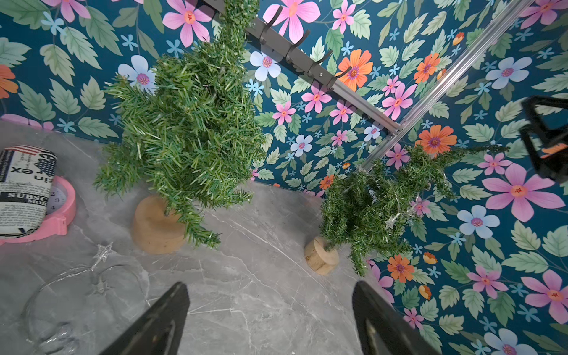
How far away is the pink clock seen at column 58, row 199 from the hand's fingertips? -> 16.9 inches
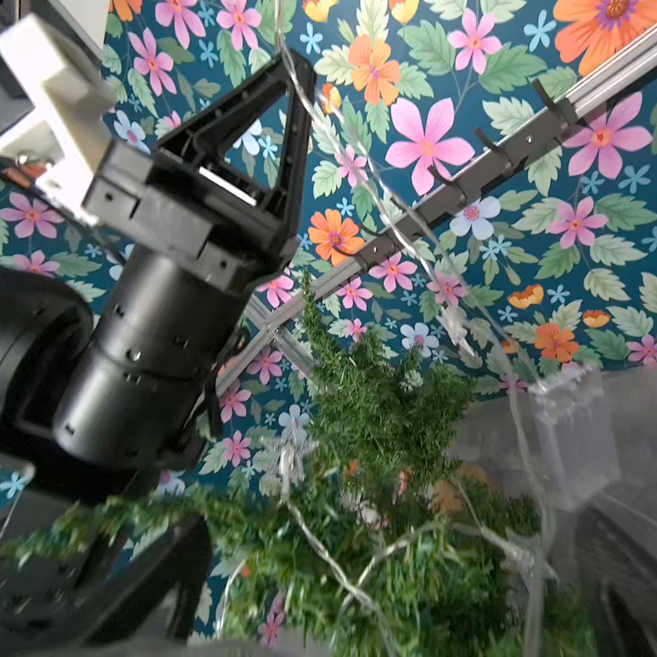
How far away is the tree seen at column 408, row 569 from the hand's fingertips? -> 4.7 inches
